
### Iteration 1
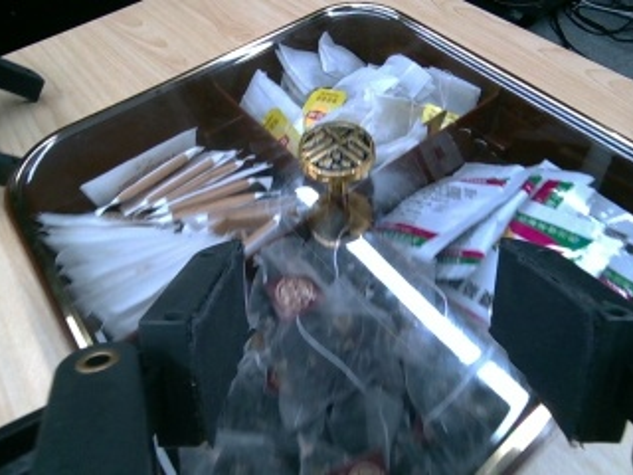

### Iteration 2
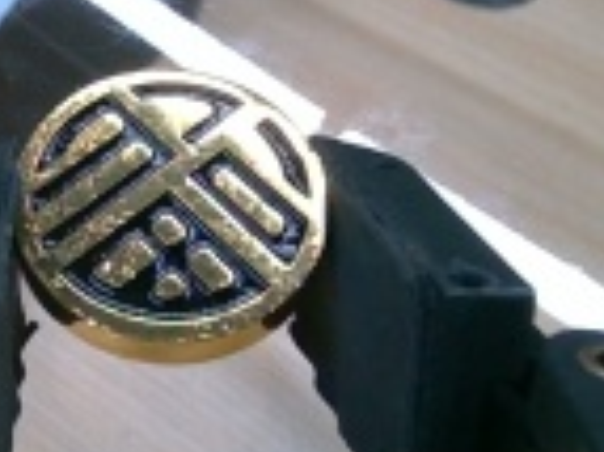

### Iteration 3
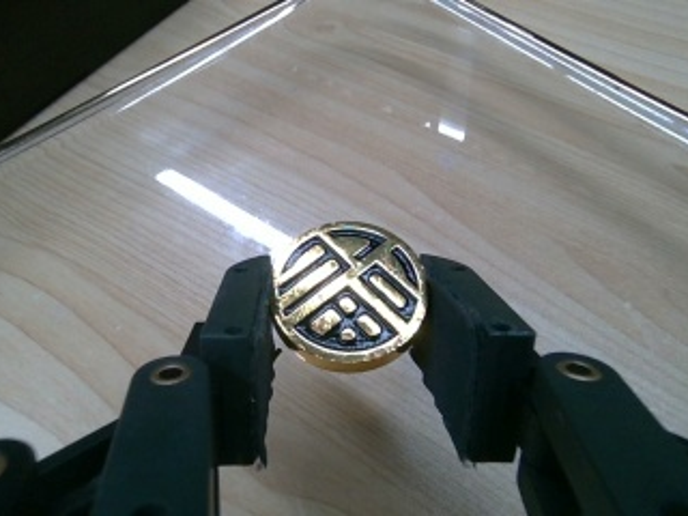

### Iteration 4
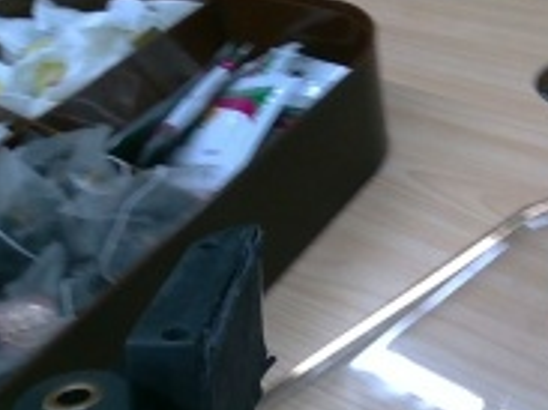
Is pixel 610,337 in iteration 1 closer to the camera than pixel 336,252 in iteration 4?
Yes
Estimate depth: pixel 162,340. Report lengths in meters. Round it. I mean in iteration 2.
Roughly 0.09 metres
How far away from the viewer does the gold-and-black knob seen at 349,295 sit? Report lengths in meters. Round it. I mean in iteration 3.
Roughly 0.09 metres
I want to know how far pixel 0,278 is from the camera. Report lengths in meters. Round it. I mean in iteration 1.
Roughly 0.26 metres
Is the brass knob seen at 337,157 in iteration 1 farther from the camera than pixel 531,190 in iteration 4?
No
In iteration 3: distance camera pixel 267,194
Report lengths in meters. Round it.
Roughly 0.17 metres
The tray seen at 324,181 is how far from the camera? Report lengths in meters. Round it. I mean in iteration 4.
Roughly 0.28 metres
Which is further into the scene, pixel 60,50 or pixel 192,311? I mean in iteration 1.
Pixel 60,50
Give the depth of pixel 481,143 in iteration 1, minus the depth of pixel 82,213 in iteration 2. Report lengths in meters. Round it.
0.18 metres
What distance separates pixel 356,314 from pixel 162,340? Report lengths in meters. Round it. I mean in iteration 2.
Roughly 0.02 metres
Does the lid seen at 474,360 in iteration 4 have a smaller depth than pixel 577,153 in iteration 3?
No
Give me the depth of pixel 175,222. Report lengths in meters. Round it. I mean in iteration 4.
Roughly 0.24 metres
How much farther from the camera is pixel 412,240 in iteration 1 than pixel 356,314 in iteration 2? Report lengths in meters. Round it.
0.11 metres
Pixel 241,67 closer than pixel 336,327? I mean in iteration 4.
No
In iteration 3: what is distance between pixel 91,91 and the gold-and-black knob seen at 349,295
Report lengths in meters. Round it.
Roughly 0.18 metres
